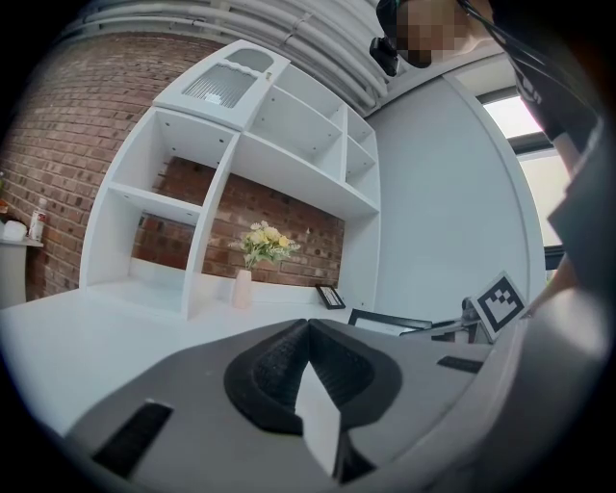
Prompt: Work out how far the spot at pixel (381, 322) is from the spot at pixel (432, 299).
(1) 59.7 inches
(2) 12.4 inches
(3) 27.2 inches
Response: (3) 27.2 inches

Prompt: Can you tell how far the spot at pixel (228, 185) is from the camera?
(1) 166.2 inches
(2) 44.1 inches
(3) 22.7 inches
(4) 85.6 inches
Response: (3) 22.7 inches

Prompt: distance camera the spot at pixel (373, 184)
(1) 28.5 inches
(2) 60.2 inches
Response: (1) 28.5 inches

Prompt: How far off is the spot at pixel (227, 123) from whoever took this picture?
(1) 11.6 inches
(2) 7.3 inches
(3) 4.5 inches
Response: (1) 11.6 inches

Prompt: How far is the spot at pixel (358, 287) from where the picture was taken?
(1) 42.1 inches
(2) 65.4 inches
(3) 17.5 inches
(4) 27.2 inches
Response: (4) 27.2 inches

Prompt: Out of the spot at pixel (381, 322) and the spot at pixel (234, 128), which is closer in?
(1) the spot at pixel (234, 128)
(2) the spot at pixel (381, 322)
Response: (2) the spot at pixel (381, 322)

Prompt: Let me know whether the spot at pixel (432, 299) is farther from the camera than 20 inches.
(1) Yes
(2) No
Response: (1) Yes

